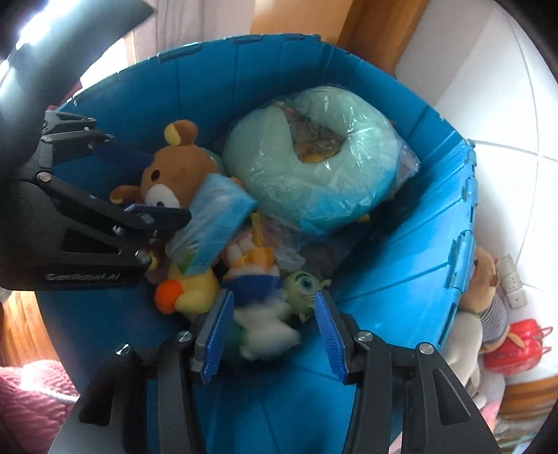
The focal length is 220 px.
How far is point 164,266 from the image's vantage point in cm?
25.0

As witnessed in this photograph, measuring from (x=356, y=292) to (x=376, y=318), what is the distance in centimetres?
8.2

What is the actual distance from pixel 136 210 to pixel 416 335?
6.83 inches

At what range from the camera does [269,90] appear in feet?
1.148

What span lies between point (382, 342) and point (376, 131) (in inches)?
12.02

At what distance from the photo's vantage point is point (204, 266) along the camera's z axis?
23.9 cm

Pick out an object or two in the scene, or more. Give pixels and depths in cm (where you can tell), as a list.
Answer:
- red toy bag [514,349]
- small green one-eyed monster toy [305,286]: 29.4 cm
- blue bow [251,288]: 22.3 cm
- brown bear [174,167]: 22.5 cm
- yellow duck toy [188,293]: 22.9 cm
- blue bin [400,279]: 17.0 cm

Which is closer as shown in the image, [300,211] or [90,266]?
[90,266]

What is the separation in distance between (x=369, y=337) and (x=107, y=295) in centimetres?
20.9

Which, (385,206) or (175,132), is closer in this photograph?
(175,132)

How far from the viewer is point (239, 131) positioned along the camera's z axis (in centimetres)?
30.2

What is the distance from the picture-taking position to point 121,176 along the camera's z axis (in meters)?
0.246

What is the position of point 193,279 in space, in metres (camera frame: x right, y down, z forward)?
(-0.095, 0.048, 0.238)

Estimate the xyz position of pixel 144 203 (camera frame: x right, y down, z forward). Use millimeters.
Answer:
(-162, -44, 232)

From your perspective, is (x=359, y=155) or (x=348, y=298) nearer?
(x=348, y=298)

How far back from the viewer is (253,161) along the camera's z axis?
0.283 meters

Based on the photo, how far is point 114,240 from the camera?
0.257ft

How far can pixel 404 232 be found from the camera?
25.4 cm
